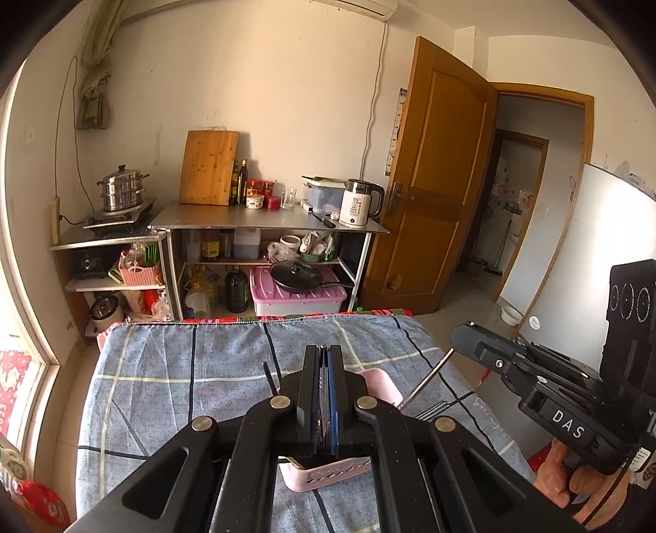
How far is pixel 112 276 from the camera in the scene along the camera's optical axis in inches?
37.13

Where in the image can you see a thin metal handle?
[426,379]

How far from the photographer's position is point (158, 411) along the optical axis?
0.309 meters

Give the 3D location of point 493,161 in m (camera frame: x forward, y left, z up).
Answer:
(2.333, -2.091, 1.566)

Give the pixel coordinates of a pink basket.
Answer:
(328, 476)

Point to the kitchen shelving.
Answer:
(267, 230)

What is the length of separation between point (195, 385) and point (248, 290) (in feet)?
4.090

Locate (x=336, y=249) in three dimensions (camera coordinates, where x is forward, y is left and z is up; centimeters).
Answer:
(167.1, -7.6, 24.8)

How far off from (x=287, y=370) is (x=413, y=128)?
1.356 meters

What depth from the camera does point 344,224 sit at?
4.103 ft

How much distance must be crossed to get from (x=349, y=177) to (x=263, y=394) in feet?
4.912

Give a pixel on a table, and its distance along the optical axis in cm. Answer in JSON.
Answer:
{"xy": [172, 369], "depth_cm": 39.3}

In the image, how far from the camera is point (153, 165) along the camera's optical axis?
1102 mm

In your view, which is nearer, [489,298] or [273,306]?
[273,306]

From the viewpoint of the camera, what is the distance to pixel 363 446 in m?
0.065

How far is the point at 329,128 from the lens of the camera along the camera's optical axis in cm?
134.1

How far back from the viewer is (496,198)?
2.737 metres

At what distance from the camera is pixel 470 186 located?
1.453 metres

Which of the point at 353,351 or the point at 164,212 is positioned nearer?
the point at 353,351

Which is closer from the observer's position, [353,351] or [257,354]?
[257,354]

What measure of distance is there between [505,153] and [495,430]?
3576 millimetres
